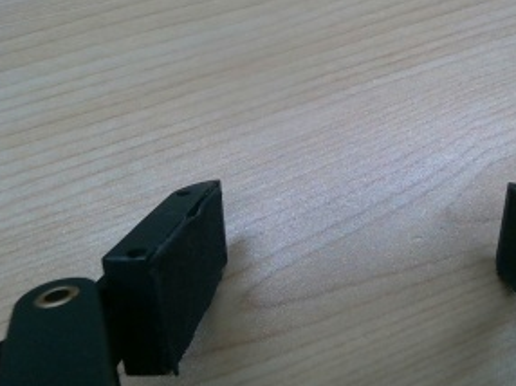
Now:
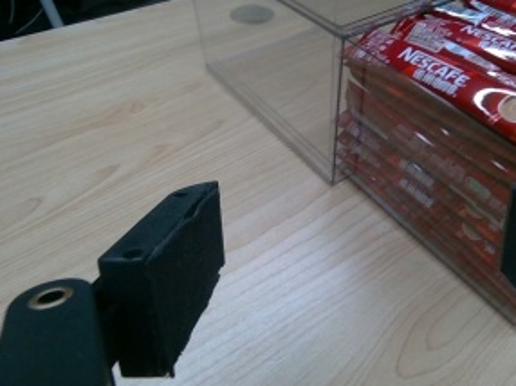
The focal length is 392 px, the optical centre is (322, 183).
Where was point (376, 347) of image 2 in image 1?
out of view
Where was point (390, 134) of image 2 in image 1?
out of view
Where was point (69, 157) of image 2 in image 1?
out of view
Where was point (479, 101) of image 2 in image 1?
out of view
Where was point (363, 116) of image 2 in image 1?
out of view
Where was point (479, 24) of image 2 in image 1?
out of view
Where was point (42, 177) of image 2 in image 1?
out of view
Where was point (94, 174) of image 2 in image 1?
out of view
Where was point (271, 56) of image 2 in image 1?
out of view
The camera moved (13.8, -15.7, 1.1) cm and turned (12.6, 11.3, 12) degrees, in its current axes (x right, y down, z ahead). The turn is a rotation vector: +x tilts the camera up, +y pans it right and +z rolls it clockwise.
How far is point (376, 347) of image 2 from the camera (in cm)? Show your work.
In image 1: out of view, so can't triangulate
Depth by eye ≈ 20.1 cm
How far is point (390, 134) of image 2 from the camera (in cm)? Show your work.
In image 1: out of view, so can't triangulate
Depth by eye ≈ 21.5 cm
